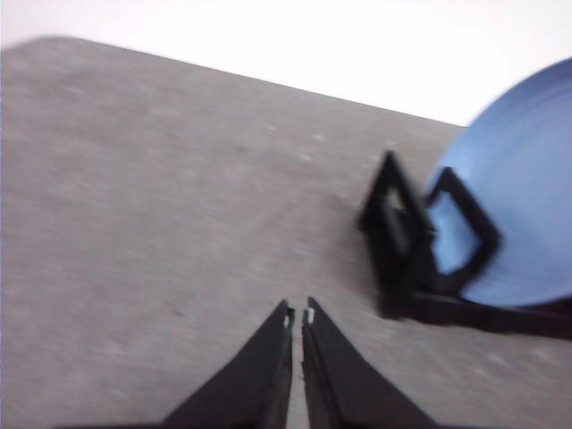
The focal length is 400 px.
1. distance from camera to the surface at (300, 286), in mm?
298
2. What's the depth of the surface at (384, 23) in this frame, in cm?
63.9
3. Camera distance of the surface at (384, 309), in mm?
291
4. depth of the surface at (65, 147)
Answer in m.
0.374
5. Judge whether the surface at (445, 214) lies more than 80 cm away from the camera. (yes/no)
no
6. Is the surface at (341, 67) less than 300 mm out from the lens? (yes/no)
no
